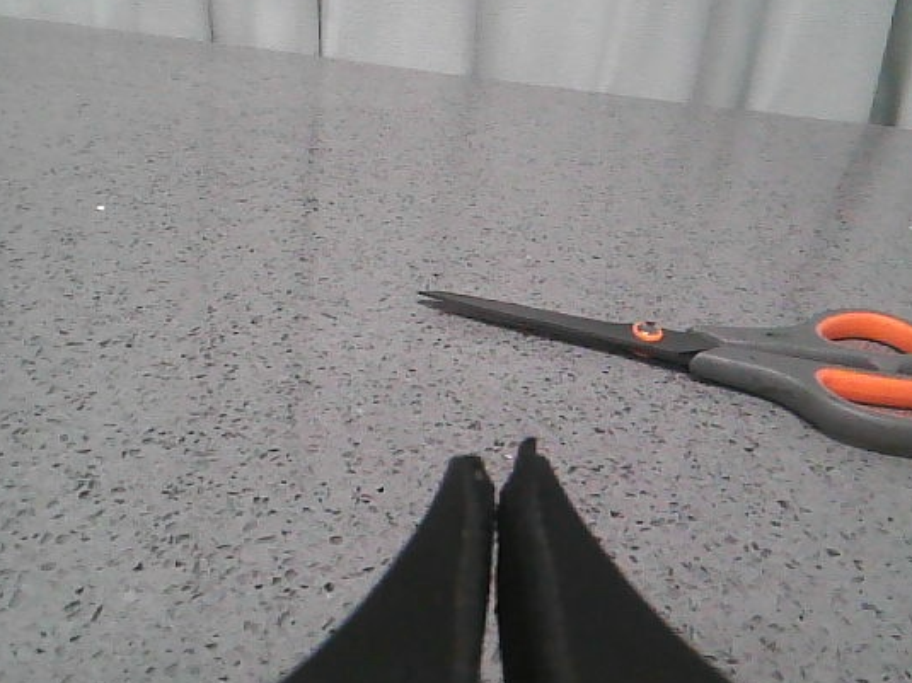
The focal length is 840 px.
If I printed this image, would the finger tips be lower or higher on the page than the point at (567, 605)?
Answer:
Higher.
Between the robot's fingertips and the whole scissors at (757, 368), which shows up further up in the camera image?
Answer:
The whole scissors at (757, 368).
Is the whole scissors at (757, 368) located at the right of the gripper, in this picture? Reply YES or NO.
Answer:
YES.
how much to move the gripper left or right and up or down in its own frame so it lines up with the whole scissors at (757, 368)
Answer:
Right 86 mm; down 52 mm.
